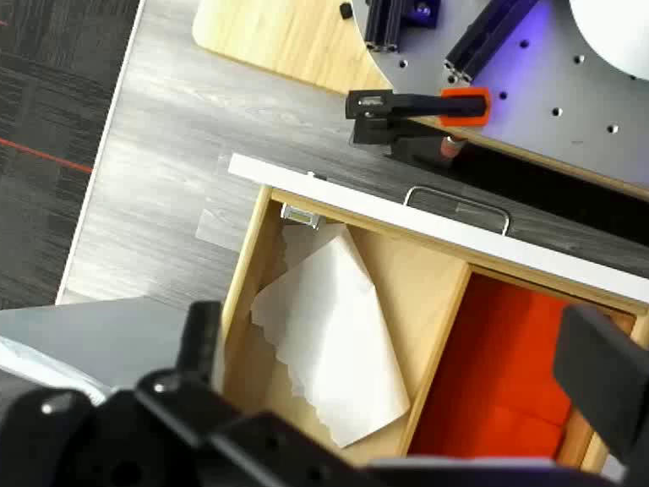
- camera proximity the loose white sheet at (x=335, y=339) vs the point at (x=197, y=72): The loose white sheet at (x=335, y=339)
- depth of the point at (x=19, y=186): 155 cm
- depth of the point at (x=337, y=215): 61 cm
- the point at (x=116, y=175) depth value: 150 cm
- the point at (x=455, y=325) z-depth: 66 cm
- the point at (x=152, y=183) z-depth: 148 cm
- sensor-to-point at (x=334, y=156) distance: 140 cm
